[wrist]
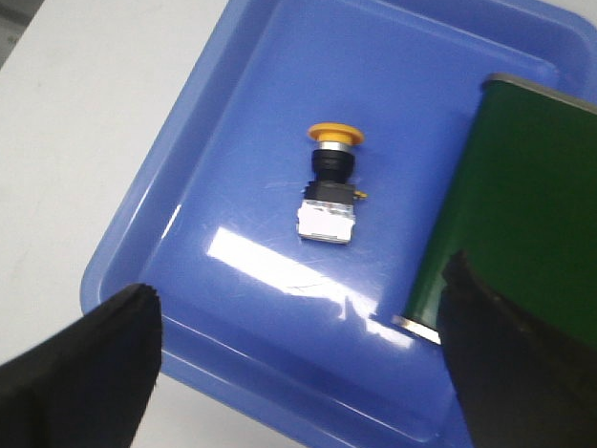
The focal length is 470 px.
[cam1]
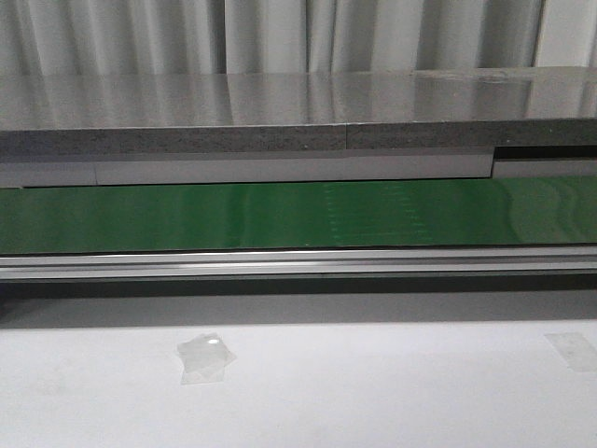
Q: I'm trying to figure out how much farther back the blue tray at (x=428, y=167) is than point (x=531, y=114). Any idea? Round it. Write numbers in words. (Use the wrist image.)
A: Six centimetres.
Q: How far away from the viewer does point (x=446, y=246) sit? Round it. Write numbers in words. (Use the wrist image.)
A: Twenty-five centimetres.
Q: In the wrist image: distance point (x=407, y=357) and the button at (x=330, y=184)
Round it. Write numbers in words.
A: Twelve centimetres.
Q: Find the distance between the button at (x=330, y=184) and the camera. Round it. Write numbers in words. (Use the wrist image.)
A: Thirty centimetres.
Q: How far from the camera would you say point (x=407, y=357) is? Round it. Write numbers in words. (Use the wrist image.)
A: Thirty-one centimetres.
